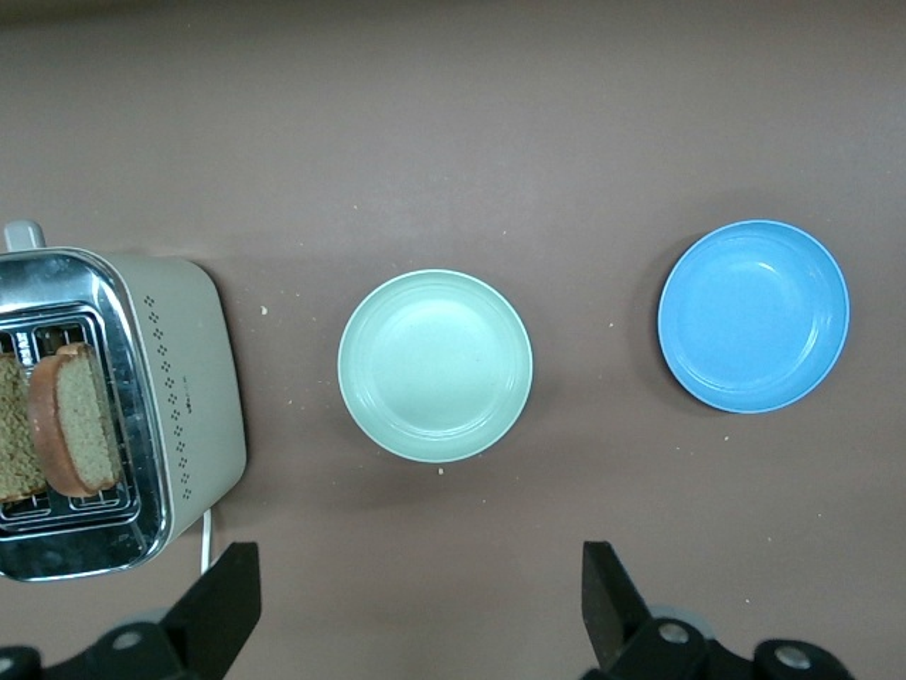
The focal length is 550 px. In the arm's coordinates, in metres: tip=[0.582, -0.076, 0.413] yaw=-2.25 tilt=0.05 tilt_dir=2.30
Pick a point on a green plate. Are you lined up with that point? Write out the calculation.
Green plate: at (435, 347)
Spot straight below the gripper: (450, 353)
Offset right in the image ≈ -0.016 m
Offset up in the image ≈ 0.006 m
Image right, in the arm's axes = (cos(yaw), sin(yaw)) = (cos(-2.25), sin(-2.25)) = (-0.628, -0.778)
Image up, in the arm's axes = (-sin(yaw), cos(yaw)) = (0.778, -0.628)
Move = offset right × image right + offset up × image up = -0.016 × (-0.628, -0.778) + 0.006 × (0.778, -0.628) = (0.015, 0.009) m
Goal = tip + move = (0.582, -0.076) + (0.015, 0.009) = (0.597, -0.067) m
Length of the move = √(0.015² + 0.009²) = 0.017 m
Lined up (within 0.02 m)? 0.017 < 0.02, so yes
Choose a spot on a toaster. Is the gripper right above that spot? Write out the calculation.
Toaster: at (149, 315)
Spot straight below the gripper: (450, 353)
Offset right in the image ≈ -0.232 m
Offset up in the image ≈ 0.056 m
Image right, in the arm's axes = (cos(yaw), sin(yaw)) = (cos(-2.25), sin(-2.25)) = (-0.628, -0.778)
Image up, in the arm's axes = (-sin(yaw), cos(yaw)) = (0.778, -0.628)
Move = offset right × image right + offset up × image up = -0.232 × (-0.628, -0.778) + 0.056 × (0.778, -0.628) = (0.189, 0.145) m
Goal = tip + move = (0.582, -0.076) + (0.189, 0.145) = (0.771, 0.069) m
Length of the move = √(0.189² + 0.145²) = 0.238 m
Lined up (within 0.02 m)? 0.238 ≥ 0.02, so no
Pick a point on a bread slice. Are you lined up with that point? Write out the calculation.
Bread slice: at (71, 417)
Spot straight below the gripper: (450, 353)
Offset right in the image ≈ -0.255 m
Offset up in the image ≈ -0.008 m
Image right, in the arm's axes = (cos(yaw), sin(yaw)) = (cos(-2.25), sin(-2.25)) = (-0.628, -0.778)
Image up, in the arm's axes = (-sin(yaw), cos(yaw)) = (0.778, -0.628)
Move = offset right × image right + offset up × image up = -0.255 × (-0.628, -0.778) + (-0.008) × (0.778, -0.628) = (0.154, 0.203) m
Goal = tip + move = (0.582, -0.076) + (0.154, 0.203) = (0.736, 0.127) m
Length of the move = √(0.154² + 0.203²) = 0.255 m
Lined up (within 0.02 m)? 0.255 ≥ 0.02, so no
